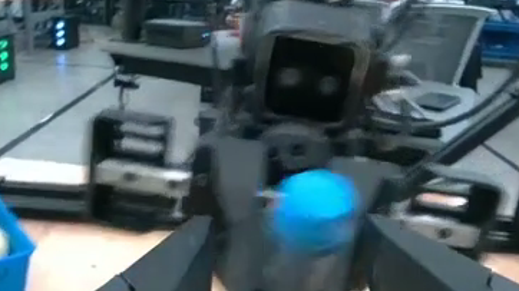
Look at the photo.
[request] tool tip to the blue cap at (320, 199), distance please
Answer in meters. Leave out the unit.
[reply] 0.011
